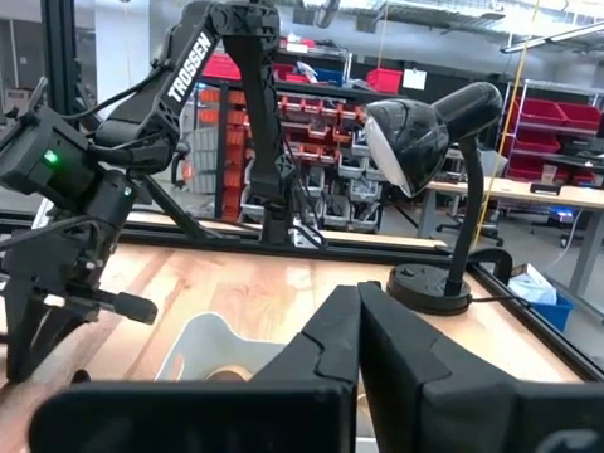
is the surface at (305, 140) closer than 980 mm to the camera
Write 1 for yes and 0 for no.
0
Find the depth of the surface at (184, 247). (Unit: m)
0.717 m
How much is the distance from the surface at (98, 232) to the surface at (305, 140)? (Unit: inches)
83.4 in
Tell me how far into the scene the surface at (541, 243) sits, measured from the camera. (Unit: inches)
142.4 in
